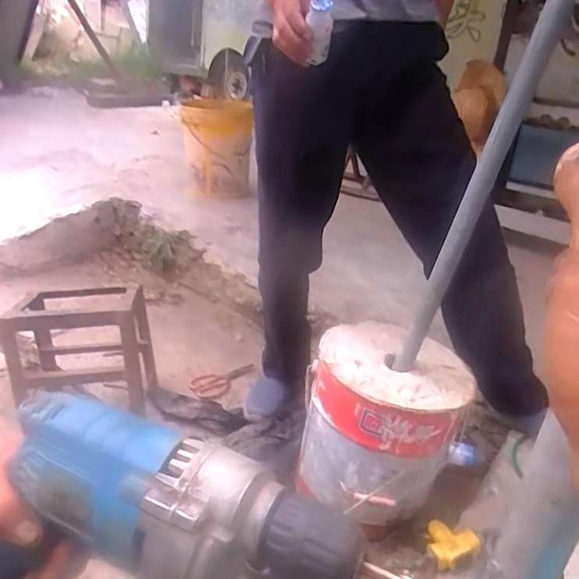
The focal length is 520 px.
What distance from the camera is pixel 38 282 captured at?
1.963 m

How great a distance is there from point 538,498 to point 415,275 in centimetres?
151.4

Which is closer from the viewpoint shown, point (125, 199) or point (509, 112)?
point (509, 112)

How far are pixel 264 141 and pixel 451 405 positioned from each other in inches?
26.26

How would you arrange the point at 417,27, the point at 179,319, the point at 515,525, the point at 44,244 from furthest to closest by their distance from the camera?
1. the point at 44,244
2. the point at 179,319
3. the point at 417,27
4. the point at 515,525

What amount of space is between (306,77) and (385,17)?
0.179m

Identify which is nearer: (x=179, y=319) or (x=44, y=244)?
(x=179, y=319)

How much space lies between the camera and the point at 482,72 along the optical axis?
177.3 cm

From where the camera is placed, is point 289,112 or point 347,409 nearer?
point 347,409

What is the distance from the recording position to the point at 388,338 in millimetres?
1052

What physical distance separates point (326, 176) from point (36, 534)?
36.26 inches

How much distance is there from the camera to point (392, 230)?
6.773 feet

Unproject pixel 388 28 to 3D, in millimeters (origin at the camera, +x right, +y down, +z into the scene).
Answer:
(193, -509, 1011)

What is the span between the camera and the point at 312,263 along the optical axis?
1.187 meters

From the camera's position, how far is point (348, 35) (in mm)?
957

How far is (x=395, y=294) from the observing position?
156.6 centimetres

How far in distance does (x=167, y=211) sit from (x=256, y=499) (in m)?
2.006

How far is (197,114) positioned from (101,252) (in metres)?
0.714

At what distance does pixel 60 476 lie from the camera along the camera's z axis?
12.06 inches

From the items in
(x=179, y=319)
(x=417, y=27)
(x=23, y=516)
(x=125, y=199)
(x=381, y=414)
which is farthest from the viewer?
(x=125, y=199)

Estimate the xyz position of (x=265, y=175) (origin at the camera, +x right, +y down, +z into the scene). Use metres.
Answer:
(-0.053, -0.257, 1.164)

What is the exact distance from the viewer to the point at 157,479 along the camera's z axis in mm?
282

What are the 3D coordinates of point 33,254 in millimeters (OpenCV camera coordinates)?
(-1006, -136, 2033)
